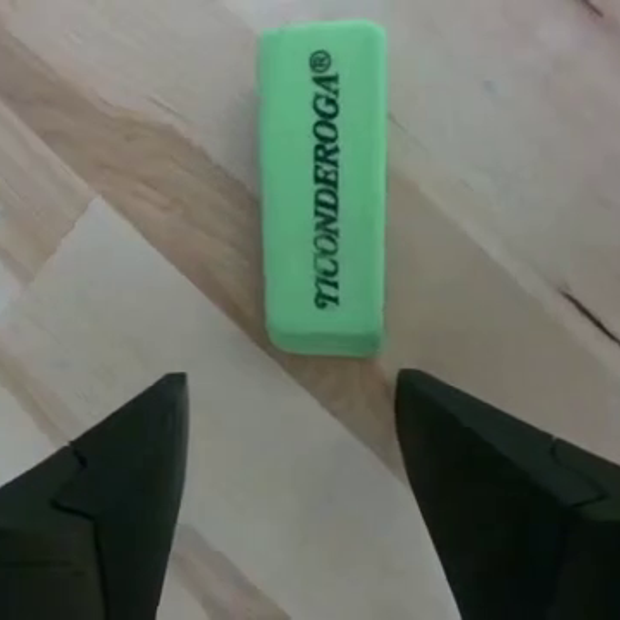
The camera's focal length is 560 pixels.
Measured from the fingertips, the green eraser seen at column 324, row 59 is 6.1 cm away.
